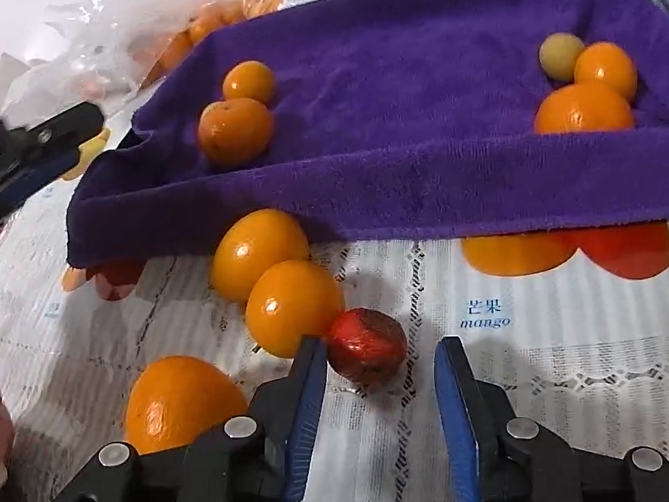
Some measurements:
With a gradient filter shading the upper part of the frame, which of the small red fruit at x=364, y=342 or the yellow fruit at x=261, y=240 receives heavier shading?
the yellow fruit
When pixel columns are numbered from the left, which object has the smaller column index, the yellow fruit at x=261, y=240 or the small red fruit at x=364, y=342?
the yellow fruit
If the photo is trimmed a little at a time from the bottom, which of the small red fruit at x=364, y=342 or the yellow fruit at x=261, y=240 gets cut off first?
the small red fruit
